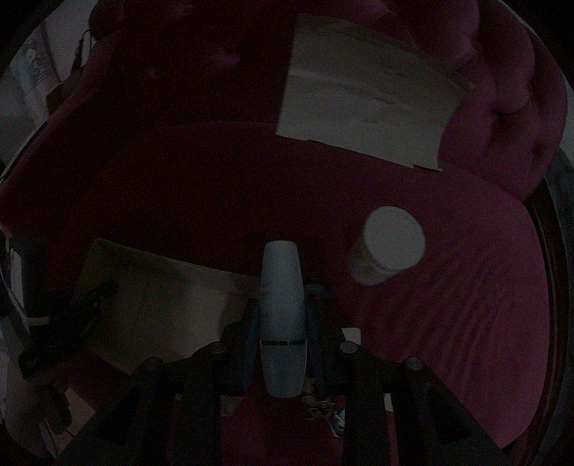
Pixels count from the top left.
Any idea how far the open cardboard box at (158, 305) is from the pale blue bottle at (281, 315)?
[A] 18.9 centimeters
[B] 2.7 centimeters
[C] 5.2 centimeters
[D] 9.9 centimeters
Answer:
A
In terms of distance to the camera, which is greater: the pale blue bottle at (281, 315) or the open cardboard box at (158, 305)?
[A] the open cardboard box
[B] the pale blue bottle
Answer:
A
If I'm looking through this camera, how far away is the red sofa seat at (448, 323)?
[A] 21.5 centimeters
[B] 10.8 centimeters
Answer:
A
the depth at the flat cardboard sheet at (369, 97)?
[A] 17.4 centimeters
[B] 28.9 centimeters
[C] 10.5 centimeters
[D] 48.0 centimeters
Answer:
B
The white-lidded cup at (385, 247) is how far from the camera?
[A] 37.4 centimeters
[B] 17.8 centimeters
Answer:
B
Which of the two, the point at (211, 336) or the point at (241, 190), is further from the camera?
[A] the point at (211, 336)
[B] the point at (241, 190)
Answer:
B
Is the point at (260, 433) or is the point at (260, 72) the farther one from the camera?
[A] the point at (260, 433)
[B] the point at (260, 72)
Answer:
B
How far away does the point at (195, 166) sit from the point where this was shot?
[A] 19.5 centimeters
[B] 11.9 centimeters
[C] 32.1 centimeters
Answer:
C
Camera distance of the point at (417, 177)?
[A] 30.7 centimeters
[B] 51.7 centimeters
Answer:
A
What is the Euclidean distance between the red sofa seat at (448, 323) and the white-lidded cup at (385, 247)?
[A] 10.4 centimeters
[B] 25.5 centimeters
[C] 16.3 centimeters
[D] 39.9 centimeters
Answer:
C
